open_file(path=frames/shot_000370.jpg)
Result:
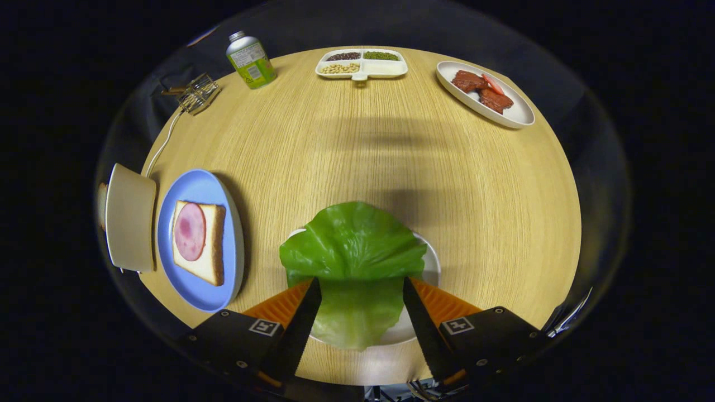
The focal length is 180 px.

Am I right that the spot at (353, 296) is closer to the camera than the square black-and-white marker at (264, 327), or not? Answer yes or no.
No.
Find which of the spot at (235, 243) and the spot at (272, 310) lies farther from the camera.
The spot at (235, 243).
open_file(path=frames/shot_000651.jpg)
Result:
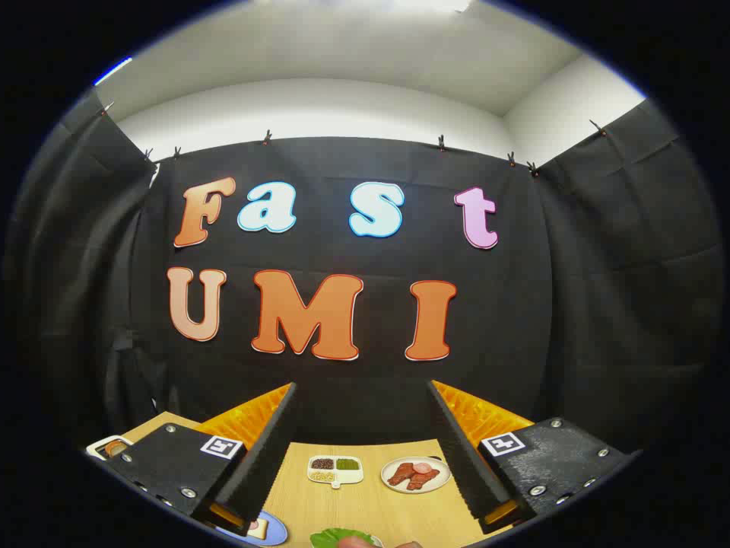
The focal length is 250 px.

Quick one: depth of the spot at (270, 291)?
773 mm.
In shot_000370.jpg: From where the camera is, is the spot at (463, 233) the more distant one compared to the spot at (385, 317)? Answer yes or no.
Yes.
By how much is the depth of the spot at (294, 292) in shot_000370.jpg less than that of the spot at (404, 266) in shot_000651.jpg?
687 mm.
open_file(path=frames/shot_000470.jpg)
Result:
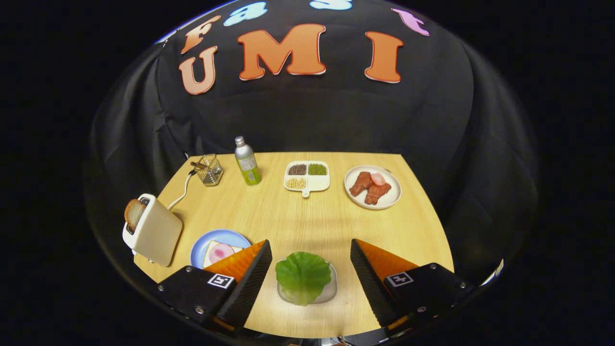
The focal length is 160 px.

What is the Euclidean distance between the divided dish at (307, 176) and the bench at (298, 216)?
187 mm.
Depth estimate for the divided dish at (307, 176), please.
566 mm.
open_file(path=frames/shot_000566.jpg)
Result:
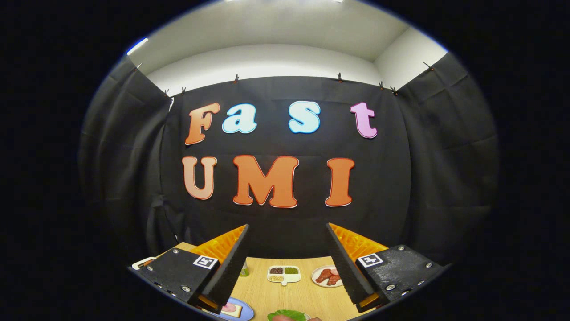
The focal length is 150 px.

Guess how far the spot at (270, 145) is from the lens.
785 mm.
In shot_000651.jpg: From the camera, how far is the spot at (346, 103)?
1295 mm.
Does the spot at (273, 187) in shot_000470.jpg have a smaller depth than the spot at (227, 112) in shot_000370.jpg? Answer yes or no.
No.
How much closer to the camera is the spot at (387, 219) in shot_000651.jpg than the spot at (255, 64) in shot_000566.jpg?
280 mm.
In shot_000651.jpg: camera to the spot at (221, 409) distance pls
728 mm.
